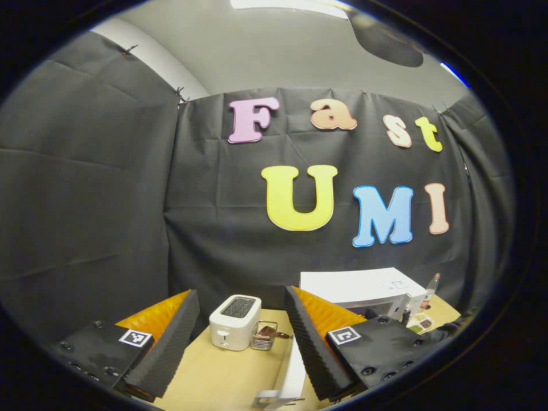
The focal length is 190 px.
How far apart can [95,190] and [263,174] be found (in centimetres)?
73.2

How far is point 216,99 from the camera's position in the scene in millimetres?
977

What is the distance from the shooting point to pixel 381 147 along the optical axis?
0.810 meters

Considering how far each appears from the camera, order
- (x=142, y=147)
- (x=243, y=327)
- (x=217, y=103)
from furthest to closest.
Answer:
1. (x=217, y=103)
2. (x=142, y=147)
3. (x=243, y=327)

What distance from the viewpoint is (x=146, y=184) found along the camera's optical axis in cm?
69.1

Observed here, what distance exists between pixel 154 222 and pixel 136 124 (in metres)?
0.561

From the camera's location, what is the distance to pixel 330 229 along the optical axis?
78.8 cm

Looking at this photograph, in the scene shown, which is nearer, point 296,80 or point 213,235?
point 213,235

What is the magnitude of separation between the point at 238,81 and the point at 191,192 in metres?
2.273

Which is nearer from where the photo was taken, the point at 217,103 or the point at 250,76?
the point at 217,103

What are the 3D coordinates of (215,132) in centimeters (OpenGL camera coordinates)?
(-31.3, 47.6, -91.8)

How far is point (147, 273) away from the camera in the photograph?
63.2 centimetres

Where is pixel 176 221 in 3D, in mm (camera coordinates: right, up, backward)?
(-483, -93, -815)

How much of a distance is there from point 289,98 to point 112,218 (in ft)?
3.805

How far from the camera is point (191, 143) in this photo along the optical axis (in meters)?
0.905

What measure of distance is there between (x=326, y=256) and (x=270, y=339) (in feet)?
1.525

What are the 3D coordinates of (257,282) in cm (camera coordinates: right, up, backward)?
(-6.1, -39.7, -75.8)

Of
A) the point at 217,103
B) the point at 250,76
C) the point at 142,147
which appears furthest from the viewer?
the point at 250,76

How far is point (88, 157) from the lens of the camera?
370 millimetres

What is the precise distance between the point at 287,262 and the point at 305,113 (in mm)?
879

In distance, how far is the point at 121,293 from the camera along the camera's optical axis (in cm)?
46.0

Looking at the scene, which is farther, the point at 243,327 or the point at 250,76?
the point at 250,76

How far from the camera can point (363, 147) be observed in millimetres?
824
